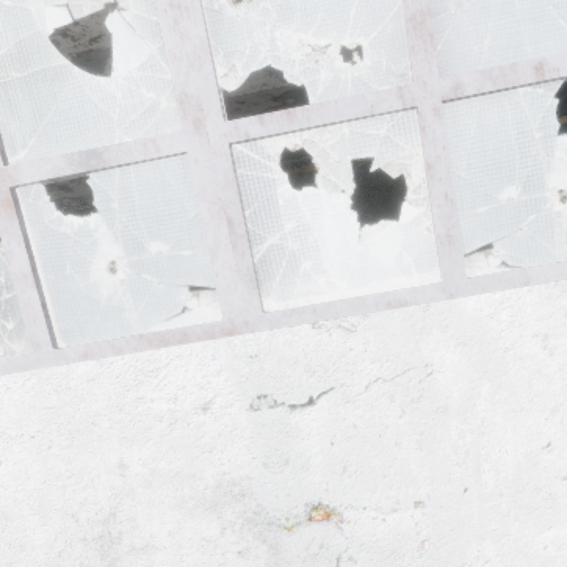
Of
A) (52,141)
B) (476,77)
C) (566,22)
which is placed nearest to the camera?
(476,77)

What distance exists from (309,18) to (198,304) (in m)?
5.46

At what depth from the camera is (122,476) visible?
344 centimetres

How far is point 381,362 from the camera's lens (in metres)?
3.12

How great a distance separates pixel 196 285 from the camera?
1004 centimetres

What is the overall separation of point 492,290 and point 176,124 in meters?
12.3

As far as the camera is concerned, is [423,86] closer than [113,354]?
Yes

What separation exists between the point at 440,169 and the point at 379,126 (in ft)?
51.4

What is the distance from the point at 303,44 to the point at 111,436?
8.72 m

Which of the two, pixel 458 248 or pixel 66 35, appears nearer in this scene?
pixel 458 248

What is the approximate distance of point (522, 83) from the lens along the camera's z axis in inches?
115

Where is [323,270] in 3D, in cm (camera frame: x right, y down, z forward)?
(179, -49, 2132)

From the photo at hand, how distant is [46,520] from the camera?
3.54 metres

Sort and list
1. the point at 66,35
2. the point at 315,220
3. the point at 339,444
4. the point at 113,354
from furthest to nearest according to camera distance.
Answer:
the point at 315,220 > the point at 66,35 > the point at 113,354 > the point at 339,444

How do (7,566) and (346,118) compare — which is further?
(7,566)

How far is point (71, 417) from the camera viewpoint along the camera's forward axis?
3453 mm

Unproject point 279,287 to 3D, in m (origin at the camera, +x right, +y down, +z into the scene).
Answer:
(-0.03, 0.12, 10.03)

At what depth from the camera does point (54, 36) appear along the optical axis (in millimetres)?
8382

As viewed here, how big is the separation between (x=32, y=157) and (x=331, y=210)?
10828 millimetres

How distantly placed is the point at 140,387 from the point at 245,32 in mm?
7592

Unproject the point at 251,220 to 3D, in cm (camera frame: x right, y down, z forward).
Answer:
(-97, -202, 1708)

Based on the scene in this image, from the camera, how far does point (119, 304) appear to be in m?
10.3

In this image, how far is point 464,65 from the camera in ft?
41.3
